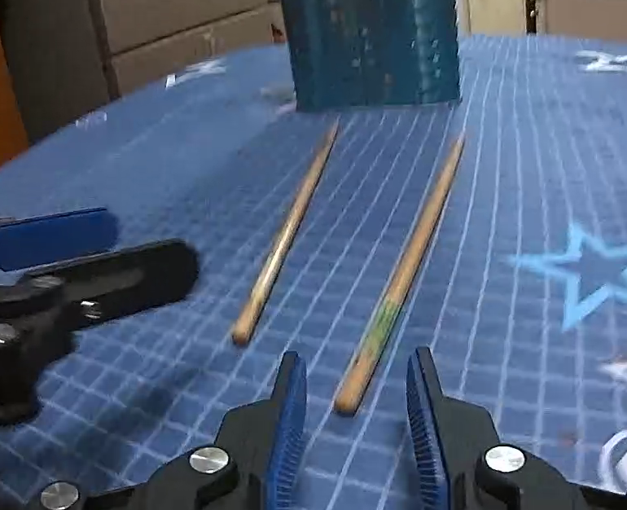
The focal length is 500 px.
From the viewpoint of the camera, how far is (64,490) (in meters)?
0.070

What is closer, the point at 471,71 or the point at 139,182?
the point at 139,182

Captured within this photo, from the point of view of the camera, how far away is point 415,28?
0.357 metres

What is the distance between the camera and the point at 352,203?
0.883 ft

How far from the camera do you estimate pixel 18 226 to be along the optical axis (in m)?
0.172

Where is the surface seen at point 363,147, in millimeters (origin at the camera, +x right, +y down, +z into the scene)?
(34, -73, 335)

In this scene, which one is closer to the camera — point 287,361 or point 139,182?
point 287,361

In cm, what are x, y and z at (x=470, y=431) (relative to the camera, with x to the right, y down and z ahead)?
(3.0, 3.5, 9.0)

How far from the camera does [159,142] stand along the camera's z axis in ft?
1.396

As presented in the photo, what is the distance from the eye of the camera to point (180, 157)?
380 mm

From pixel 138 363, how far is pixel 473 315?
128 mm

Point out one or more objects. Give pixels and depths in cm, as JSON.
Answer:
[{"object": "perforated metal utensil holder", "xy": [374, 28], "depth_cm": 36.6}]

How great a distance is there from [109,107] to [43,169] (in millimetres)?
207

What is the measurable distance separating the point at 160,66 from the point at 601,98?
84.4cm

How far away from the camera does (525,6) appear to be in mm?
2390

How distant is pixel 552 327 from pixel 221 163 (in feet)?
0.855

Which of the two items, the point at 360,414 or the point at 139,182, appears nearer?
the point at 360,414

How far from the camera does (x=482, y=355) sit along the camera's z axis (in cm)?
16.1
